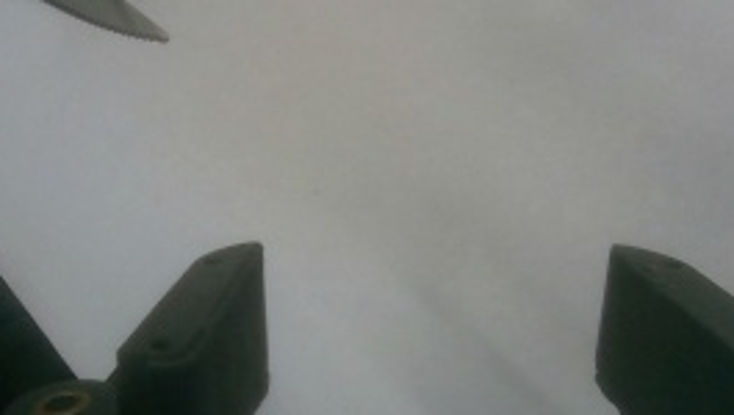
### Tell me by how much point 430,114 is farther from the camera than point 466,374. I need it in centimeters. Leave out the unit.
2.5

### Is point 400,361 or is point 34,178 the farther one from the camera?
point 34,178

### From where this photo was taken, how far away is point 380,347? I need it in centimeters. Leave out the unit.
16.3

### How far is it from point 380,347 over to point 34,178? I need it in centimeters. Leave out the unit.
12.8

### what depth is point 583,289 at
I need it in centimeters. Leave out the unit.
15.9

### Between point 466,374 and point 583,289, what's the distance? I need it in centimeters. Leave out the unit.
3.9

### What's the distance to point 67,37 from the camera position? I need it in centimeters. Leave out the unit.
21.6

